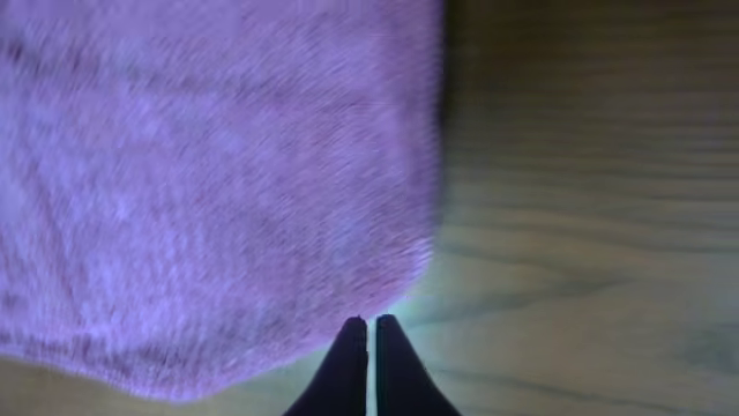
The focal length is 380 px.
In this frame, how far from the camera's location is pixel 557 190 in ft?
0.449

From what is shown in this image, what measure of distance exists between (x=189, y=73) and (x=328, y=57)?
0.174ft

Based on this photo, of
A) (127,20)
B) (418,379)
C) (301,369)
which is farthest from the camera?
(301,369)

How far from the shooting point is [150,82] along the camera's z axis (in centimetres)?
14.1

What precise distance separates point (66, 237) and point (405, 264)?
0.161 metres

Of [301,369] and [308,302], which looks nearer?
[308,302]

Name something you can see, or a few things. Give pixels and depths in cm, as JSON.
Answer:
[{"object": "cloth", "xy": [208, 173], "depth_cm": 15.3}]

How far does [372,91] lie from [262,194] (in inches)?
2.39

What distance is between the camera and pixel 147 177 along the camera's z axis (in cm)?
15.8

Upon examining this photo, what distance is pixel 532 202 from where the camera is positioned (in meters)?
0.140

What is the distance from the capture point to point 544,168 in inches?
5.31

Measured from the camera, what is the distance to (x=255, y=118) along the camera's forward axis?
5.56 inches

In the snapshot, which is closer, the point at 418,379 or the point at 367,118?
the point at 418,379

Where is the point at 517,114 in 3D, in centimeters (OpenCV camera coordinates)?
(5.3, -3.2, 12.9)

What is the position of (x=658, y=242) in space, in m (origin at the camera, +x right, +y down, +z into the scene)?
(0.109, 0.013, 0.139)

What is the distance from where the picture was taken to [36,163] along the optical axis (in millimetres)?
163

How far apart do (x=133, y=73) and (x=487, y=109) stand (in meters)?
0.132

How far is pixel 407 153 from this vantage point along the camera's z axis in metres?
0.139
